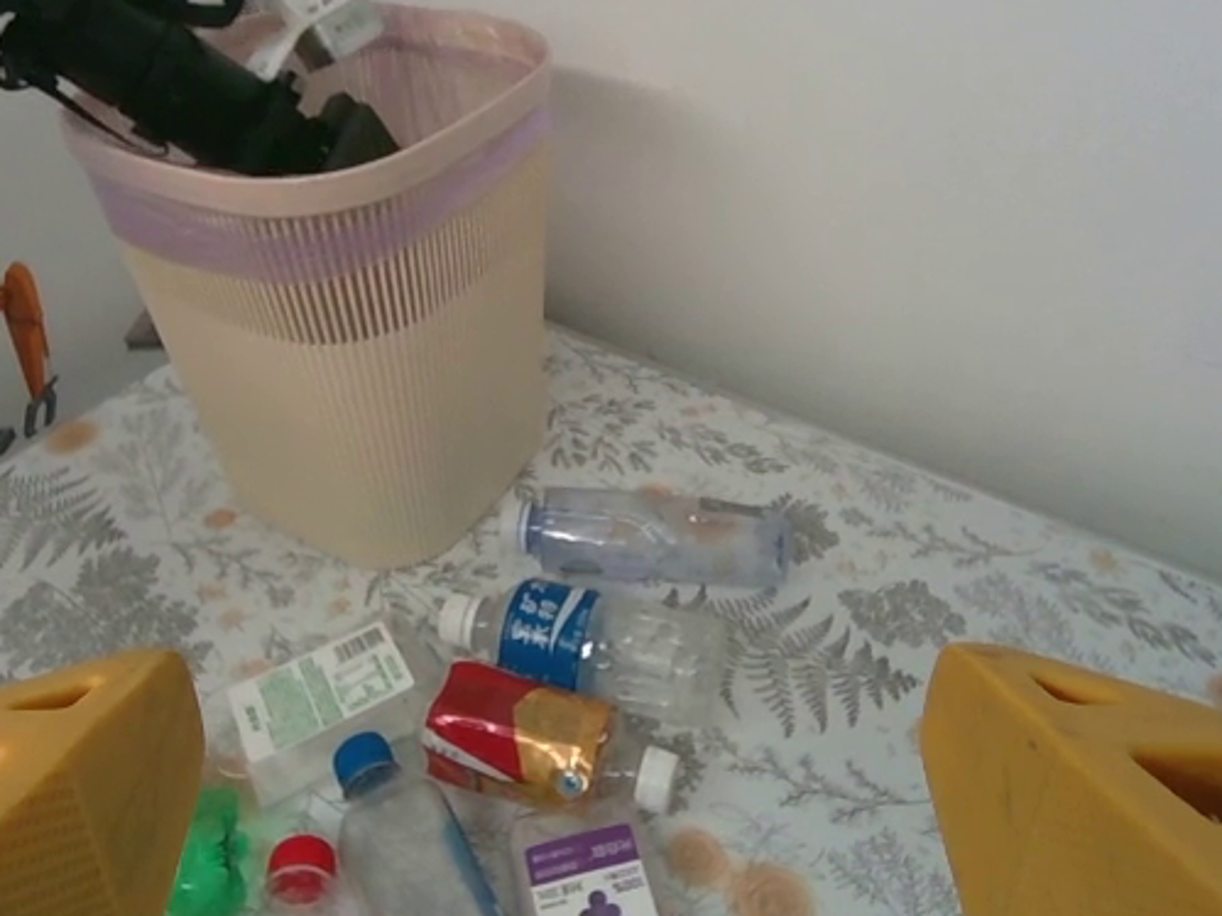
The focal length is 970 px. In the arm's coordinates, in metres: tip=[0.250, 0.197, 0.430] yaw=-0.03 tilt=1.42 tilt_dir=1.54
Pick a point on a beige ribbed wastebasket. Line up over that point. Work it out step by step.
Beige ribbed wastebasket: pixel (348, 319)
Going straight down, the gripper lands: below the image
Offset right in the image ≈ -0.118 m
Offset up in the image ≈ 0.375 m
Image right, in the arm's axes = (cos(yaw), sin(yaw)) = (cos(-0.03), sin(-0.03)) = (1.000, -0.030)
Image up, in the arm's axes = (-sin(yaw), cos(yaw)) = (0.030, 1.000)
Move = offset right × image right + offset up × image up = -0.118 × (1.000, -0.030) + 0.375 × (0.030, 1.000) = (-0.107, 0.379) m
Target = tip + move = (0.250, 0.197) + (-0.107, 0.379) = (0.143, 0.576) m
Distance to move = √((-0.107)² + 0.379²) = 0.394 m
Lined up to begin with (within 0.02 m)? 0.394 ≥ 0.02, so no
